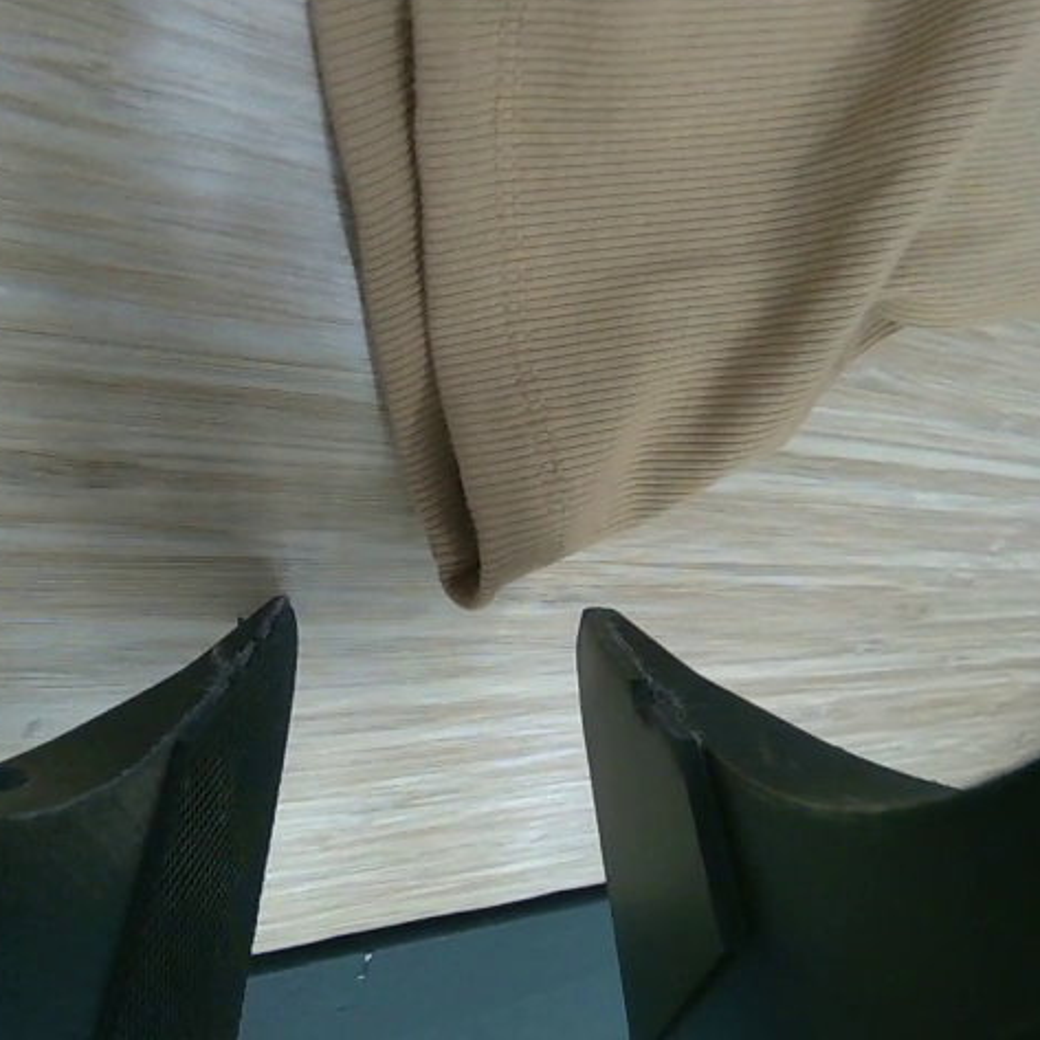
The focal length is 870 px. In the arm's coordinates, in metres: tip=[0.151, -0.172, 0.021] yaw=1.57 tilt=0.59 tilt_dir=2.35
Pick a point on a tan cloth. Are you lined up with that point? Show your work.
Tan cloth: at (647, 203)
Where the gripper would land: (411, 585)
Offset right in the image ≈ 0.043 m
Offset up in the image ≈ 0.066 m
Image right, in the arm's axes = (cos(yaw), sin(yaw)) = (cos(1.57), sin(1.57)) = (0.001, 1.000)
Image up, in the arm's axes = (-sin(yaw), cos(yaw)) = (-1.000, 0.001)
Move = offset right · image right + offset up · image up = 0.043 · (0.001, 1.000) + 0.066 · (-1.000, 0.001) = (-0.066, 0.043) m
Goal = tip + move = (0.151, -0.172) + (-0.066, 0.043) = (0.085, -0.129) m
Distance to move = √((-0.066)² + 0.043²) = 0.079 m
Lined up (within 0.02 m)? 0.079 ≥ 0.02, so no
